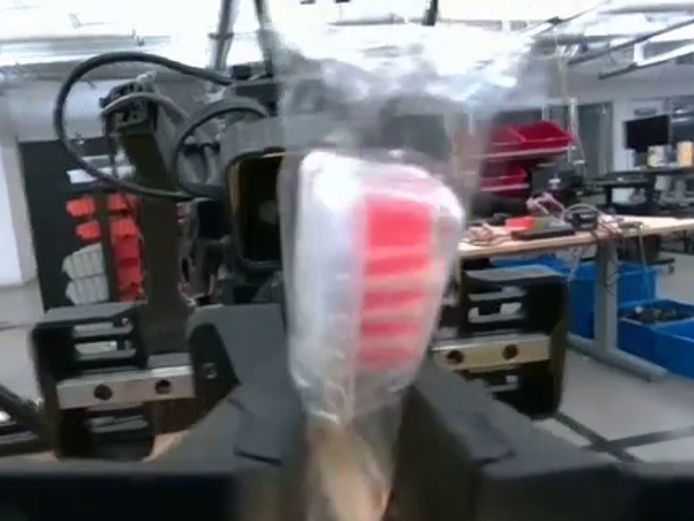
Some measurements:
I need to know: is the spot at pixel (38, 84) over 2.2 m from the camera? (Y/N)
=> Y
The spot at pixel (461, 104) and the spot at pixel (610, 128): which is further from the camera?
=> spot at pixel (610, 128)
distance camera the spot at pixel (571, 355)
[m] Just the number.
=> 3.22
